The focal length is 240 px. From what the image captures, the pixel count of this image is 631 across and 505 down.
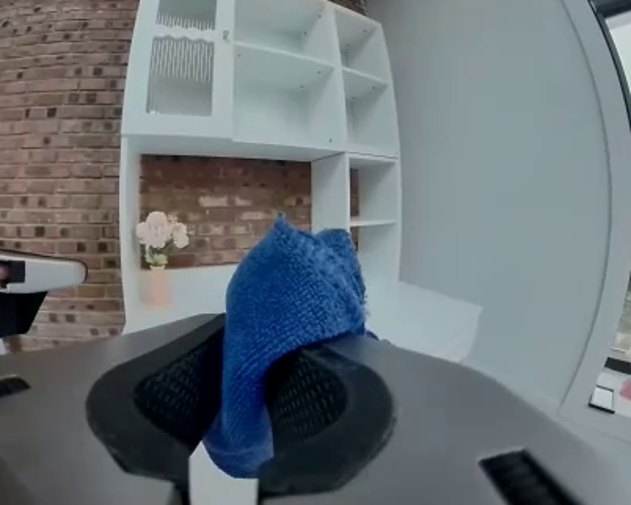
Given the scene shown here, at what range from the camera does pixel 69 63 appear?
0.413 metres

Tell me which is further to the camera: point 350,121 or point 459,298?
point 350,121

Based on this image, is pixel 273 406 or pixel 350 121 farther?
pixel 350 121

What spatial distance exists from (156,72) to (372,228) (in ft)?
3.357

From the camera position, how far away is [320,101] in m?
0.824

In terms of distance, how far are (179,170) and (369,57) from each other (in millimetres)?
997

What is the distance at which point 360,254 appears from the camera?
1199 mm

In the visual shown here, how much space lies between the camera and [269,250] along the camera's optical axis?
0.089m

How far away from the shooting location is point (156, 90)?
1.417 feet

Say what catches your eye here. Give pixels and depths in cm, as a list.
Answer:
- blue cloth (284, 294): 8.2 cm

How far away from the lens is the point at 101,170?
607mm

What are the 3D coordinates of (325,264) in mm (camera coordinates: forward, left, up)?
(86, -4, -4)

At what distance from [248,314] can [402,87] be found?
139.5cm

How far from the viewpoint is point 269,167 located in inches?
38.47

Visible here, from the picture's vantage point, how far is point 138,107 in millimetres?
415

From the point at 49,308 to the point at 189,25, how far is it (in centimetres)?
118.2

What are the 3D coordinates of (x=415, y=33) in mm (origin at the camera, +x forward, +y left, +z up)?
(925, -596, 1056)

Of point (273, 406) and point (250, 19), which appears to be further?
point (250, 19)
